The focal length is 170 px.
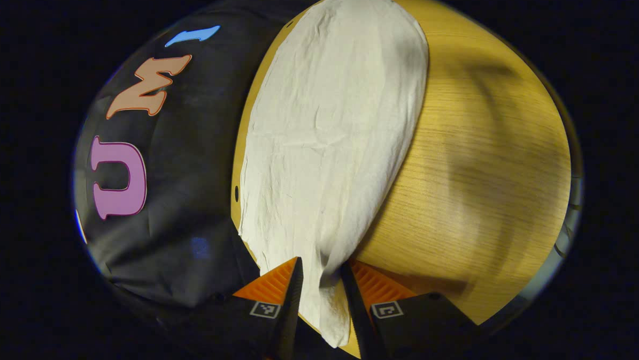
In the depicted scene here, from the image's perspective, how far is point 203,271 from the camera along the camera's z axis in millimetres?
471

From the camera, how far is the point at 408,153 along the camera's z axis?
0.301ft

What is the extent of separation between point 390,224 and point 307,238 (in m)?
0.090

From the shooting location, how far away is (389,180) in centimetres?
9.8

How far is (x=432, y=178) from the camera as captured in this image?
0.079 meters

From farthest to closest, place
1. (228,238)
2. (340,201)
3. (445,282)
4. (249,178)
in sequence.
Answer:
(228,238), (249,178), (340,201), (445,282)

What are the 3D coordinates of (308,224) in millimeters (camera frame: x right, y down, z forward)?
(-11, 48, 160)

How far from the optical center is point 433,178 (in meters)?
0.079

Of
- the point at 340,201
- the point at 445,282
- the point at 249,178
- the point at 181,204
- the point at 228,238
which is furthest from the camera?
the point at 228,238

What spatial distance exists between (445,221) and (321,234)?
4.01 inches

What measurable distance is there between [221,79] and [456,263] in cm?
82.8

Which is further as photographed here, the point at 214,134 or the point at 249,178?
the point at 214,134

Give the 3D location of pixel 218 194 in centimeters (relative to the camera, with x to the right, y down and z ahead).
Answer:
(-39.9, 5.8, 59.4)

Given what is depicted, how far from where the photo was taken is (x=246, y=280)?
1.926 ft

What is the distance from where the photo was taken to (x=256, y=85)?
0.514 meters

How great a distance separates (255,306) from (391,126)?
0.438ft

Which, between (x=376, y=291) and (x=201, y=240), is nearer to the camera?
(x=376, y=291)

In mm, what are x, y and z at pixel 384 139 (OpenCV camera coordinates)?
(39, -28, 97)

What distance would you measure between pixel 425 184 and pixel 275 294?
0.362 feet

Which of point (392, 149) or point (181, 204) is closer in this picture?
point (392, 149)

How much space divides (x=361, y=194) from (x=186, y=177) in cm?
63.8

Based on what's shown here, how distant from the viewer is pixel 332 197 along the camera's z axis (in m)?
0.136

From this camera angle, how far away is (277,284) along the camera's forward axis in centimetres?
8.6
